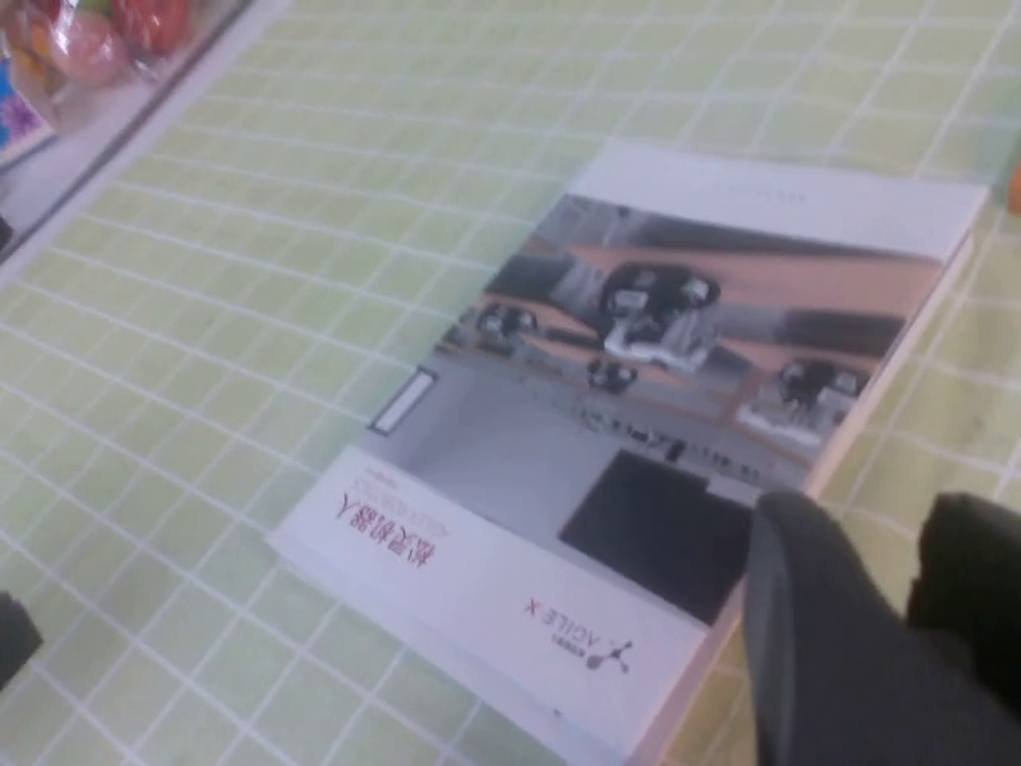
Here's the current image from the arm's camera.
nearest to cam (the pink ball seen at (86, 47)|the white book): the white book
